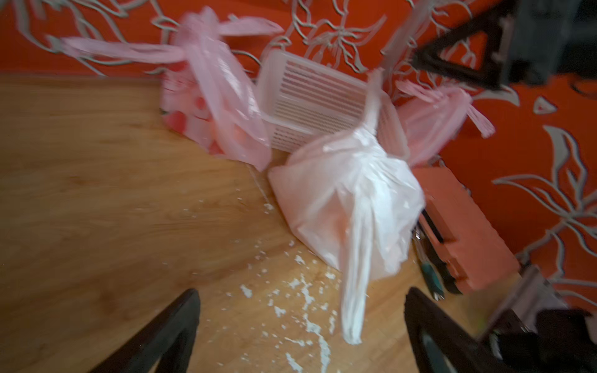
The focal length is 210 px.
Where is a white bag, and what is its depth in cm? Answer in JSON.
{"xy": [349, 193], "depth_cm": 26.3}
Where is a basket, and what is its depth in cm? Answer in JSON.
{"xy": [309, 99], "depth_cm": 58.9}
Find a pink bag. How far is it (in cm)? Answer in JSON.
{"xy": [208, 104], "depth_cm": 31.7}
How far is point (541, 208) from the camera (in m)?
0.533
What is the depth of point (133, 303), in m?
0.261
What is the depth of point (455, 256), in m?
0.405
